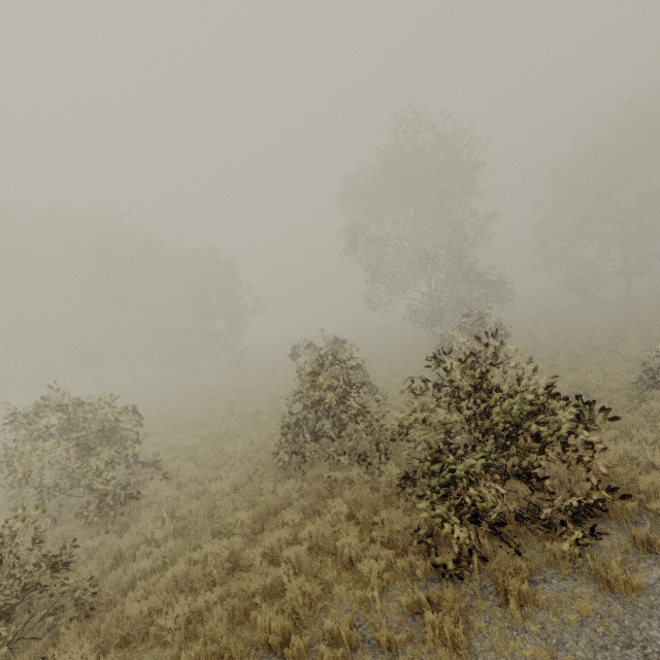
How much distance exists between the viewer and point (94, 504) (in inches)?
316

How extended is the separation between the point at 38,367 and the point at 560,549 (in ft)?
114

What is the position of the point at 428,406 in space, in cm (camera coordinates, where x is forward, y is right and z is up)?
(602, 180, -140)

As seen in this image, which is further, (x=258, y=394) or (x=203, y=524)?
(x=258, y=394)

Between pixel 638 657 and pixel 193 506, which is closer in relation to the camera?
pixel 638 657

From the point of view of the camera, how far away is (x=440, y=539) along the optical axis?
6.17m

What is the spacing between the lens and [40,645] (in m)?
5.24

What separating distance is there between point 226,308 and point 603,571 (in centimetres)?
3105

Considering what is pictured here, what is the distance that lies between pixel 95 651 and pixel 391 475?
616 cm

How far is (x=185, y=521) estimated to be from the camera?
8031mm

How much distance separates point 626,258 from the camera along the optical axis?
3375cm

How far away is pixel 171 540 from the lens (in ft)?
23.5

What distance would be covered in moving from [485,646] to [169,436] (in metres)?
13.0

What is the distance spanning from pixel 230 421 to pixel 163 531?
7.41 meters

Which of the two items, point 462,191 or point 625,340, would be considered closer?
point 625,340

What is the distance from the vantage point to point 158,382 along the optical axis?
32.0 metres

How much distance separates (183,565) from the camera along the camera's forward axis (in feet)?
20.2

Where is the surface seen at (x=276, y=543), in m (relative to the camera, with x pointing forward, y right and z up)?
(6.37, -1.02, -4.13)

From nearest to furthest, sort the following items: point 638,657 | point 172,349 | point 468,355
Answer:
point 638,657 → point 468,355 → point 172,349

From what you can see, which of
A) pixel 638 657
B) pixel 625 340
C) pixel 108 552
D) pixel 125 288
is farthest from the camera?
pixel 125 288

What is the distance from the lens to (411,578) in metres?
5.53
